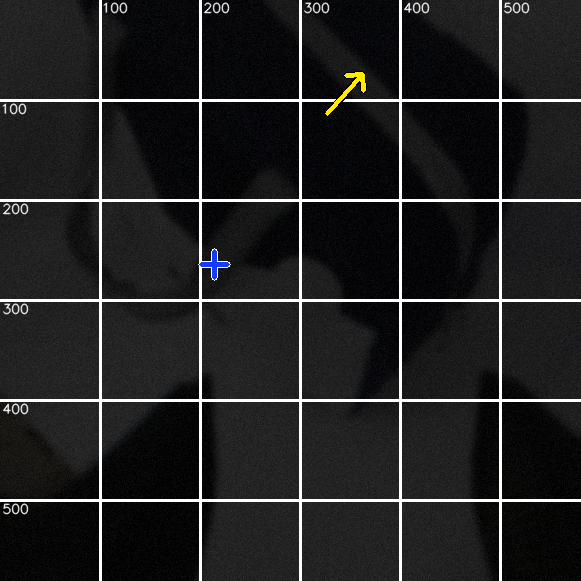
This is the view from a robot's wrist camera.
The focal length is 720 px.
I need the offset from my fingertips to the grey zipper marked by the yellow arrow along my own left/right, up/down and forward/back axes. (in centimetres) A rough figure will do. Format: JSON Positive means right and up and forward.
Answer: {"right_cm": 1, "up_cm": 2, "forward_cm": 23}
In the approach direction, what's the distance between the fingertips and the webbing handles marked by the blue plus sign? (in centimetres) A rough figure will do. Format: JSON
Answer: {"answer_cm": 20}
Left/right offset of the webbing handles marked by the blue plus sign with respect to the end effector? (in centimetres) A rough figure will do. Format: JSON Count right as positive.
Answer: {"right_cm": -5}
